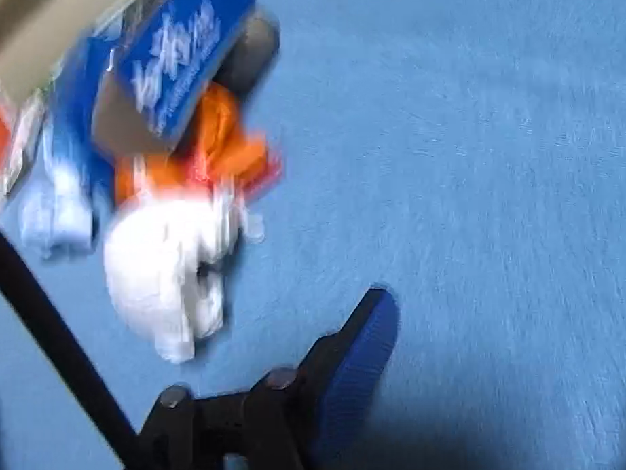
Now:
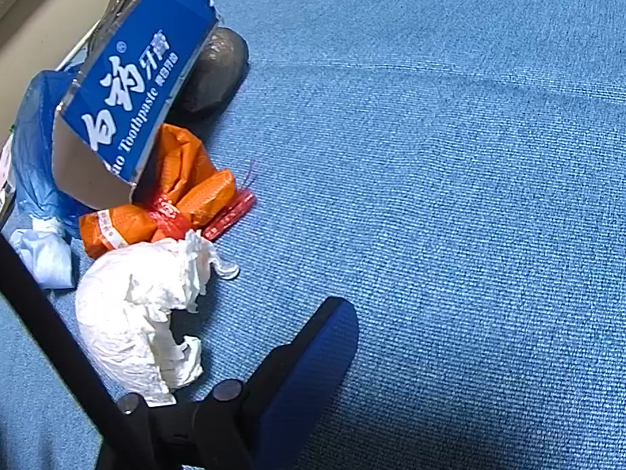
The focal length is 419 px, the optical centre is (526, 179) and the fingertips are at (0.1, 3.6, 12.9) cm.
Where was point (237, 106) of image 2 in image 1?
[269, 88]
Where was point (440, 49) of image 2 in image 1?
[461, 41]
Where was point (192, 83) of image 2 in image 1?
[229, 64]
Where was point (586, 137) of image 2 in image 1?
[593, 130]
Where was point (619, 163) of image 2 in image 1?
[621, 154]
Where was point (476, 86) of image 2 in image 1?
[494, 79]
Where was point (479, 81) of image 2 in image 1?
[496, 75]
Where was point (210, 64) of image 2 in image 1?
[246, 48]
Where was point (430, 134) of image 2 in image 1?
[449, 121]
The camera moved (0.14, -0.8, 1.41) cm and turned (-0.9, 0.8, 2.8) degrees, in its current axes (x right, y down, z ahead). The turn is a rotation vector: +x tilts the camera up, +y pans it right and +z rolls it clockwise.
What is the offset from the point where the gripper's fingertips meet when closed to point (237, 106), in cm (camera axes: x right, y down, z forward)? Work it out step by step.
Same point in image 1: (269, 88)
Lens distortion: too large to triangulate
Depth by eye ≈ 16.8 cm
Right of the camera ≈ -14.2 cm
Down from the camera ≈ -3.6 cm
From the fingertips = (right, down, depth) - fingertips = (-14.2, -3.6, 16.8) - (0.1, 3.6, 12.9) = (-14.3, -7.2, 3.9) cm
Is that point where the fingertips would close? no
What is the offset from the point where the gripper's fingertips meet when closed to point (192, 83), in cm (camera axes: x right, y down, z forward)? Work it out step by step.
Same point in image 1: (229, 64)
Lens distortion: too large to triangulate
Depth by eye ≈ 14.8 cm
Right of the camera ≈ -15.9 cm
Down from the camera ≈ -4.6 cm
From the fingertips = (right, down, depth) - fingertips = (-15.9, -4.6, 14.8) - (0.1, 3.6, 12.9) = (-16.0, -8.2, 1.9) cm
Is that point where the fingertips would close? no
